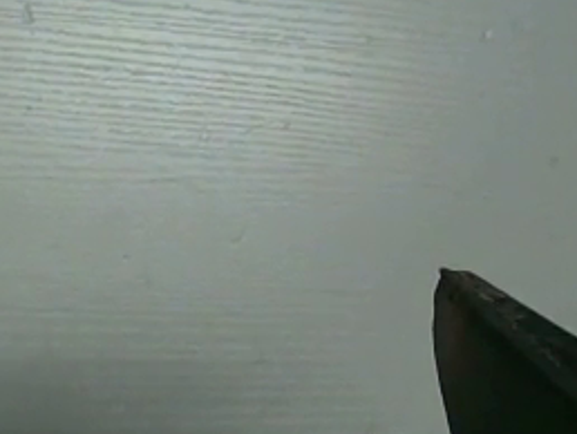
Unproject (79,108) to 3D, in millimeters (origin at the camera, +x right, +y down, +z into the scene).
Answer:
(-72, -37, 296)

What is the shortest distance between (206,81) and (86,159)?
0.050 meters

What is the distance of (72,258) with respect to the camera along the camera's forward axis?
29.6cm

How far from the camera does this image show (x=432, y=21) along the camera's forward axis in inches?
12.84

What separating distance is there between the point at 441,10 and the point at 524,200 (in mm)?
77

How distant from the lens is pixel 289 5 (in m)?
0.313

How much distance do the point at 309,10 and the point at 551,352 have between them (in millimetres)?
228

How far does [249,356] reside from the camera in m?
0.311

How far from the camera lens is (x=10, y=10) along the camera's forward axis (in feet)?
0.953

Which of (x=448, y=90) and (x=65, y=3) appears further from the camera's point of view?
(x=448, y=90)

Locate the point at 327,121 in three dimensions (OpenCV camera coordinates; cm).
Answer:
(1.4, -3.4, 31.7)

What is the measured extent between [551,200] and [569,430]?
0.835ft

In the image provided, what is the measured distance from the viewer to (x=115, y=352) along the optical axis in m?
0.300

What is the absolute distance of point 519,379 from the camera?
10.9 centimetres

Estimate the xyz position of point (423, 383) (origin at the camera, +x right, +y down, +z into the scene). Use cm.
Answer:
(4.9, 6.0, 32.6)

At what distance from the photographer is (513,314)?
0.122 meters

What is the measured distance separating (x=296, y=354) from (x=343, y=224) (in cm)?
4.9

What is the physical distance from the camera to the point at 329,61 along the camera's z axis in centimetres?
31.7

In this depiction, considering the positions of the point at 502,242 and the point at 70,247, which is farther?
the point at 502,242

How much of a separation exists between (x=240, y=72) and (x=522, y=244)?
0.404 ft

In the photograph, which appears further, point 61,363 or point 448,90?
point 448,90
